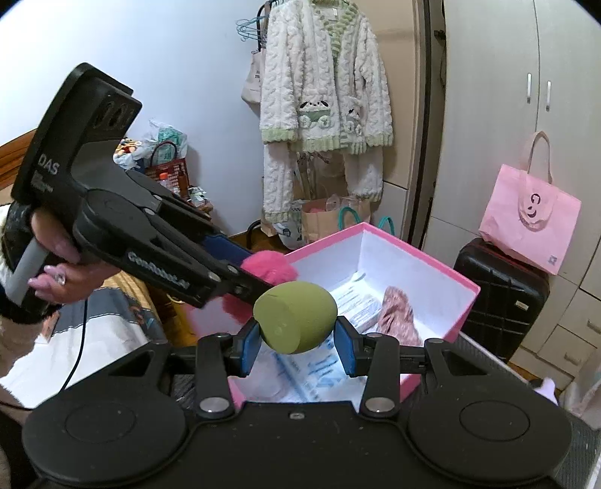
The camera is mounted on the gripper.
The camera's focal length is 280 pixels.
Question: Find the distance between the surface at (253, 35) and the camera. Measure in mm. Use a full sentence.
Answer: The surface at (253, 35) has a depth from the camera of 1005 millimeters.

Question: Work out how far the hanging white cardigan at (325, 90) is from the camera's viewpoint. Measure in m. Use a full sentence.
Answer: The distance between the lens and the hanging white cardigan at (325, 90) is 0.863 meters.

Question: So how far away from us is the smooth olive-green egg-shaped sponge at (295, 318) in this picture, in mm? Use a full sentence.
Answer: From the viewpoint of this photo, the smooth olive-green egg-shaped sponge at (295, 318) is 121 millimeters away.

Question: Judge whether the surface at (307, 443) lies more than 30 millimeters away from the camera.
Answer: yes

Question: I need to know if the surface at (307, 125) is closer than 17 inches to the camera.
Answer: no

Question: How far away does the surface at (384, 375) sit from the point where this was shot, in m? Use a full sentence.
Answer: The surface at (384, 375) sits 0.071 meters from the camera.

